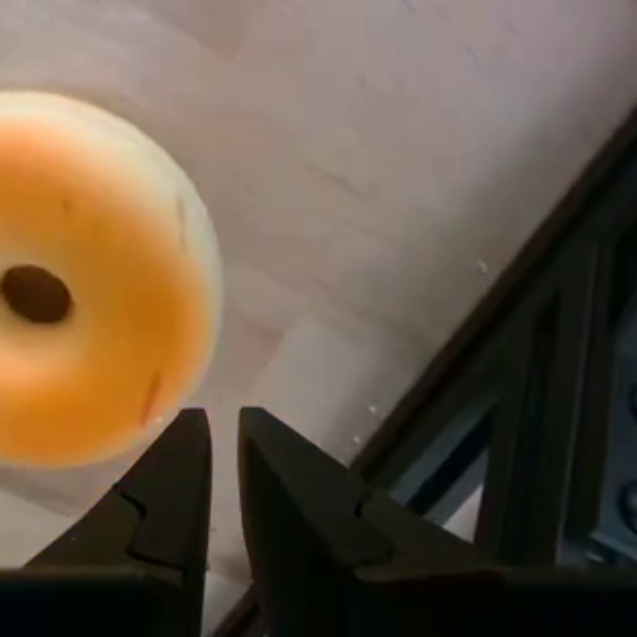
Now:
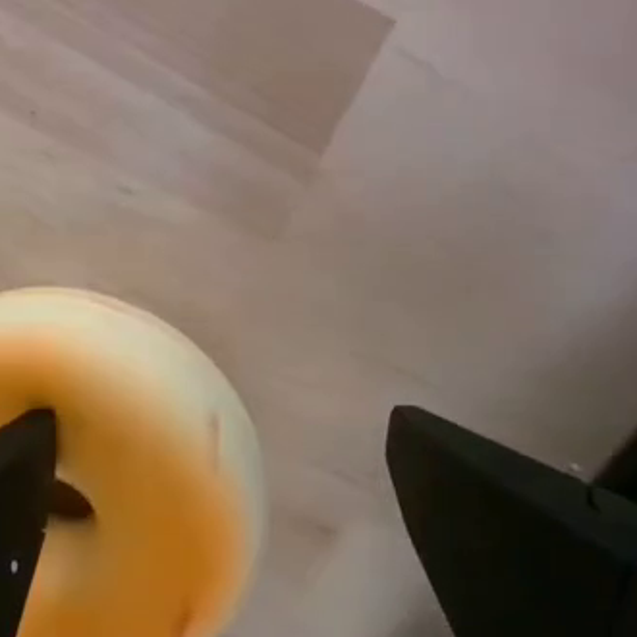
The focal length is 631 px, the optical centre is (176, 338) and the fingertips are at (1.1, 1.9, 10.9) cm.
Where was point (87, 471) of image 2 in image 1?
[63, 256]
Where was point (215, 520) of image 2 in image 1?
[178, 299]
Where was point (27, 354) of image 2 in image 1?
[8, 143]
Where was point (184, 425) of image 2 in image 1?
[152, 205]
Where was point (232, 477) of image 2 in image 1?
[196, 258]
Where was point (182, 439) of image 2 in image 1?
[151, 217]
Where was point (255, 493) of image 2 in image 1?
[215, 276]
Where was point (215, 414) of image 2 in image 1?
[180, 197]
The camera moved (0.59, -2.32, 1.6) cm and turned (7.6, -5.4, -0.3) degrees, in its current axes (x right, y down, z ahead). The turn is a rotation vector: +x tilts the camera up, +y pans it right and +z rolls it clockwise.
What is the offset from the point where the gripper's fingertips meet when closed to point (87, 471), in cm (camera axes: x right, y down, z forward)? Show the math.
Same point in image 1: (63, 256)
Lens distortion: small
Without the rotation = (63, 256) rotated by (-7.6, 5.4, 0.3) degrees = (125, 340)
Parallax in y = 340 − 471 = -131 px
Pixels from centre = 340 − 338 = 2 px
Depth = (focal length × move down − pixels from centre × move ahead) / parallax = (631 × (-2.32) − 2 × 1.6) / (-131) = (-1463.92 − 3.2) / (-131) = -1467.12 / (-131) = 11.2 cm
Right of the camera = (x − centre x) × depth / focal length = (87 − 176) × 11.2 / 631 = -1.6 cm
Down from the camera = (y − centre y) × depth / focal length = (471 − 338) × 11.2 / 631 = 2.4 cm
Offset = (right, down, depth) − fingertips = (-1.6, 2.4, 11.2) − (1.1, 1.9, 10.9) = (-2.7, 0.5, 0.3) cm
Would the fingertips close on that exact spot? maybe
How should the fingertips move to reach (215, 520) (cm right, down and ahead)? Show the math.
Same point in image 1: (178, 299)
Lens distortion: small
Without the rotation = (178, 299) rotated by (-7.6, 5.4, 0.3) degrees = (238, 383)
Parallax in y = 383 − 520 = -137 px
Pixels from centre = 383 − 338 = 45 px
Depth = (focal length × move down − pixels from centre × move ahead) / parallax = (631 × (-2.32) − 45 × 1.6) / (-137) = (-1463.92 − 72) / (-137) = -1535.92 / (-137) = 11.2 cm
Right of the camera = (x − centre x) × depth / focal length = (215 − 176) × 11.2 / 631 = 0.7 cm
Down from the camera = (y − centre y) × depth / focal length = (520 − 338) × 11.2 / 631 = 3.2 cm
Offset = (right, down, depth) − fingertips = (0.7, 3.2, 11.2) − (1.1, 1.9, 10.9) = (-0.4, 1.3, 0.3) cm
Would the fingertips close on that exact spot? maybe
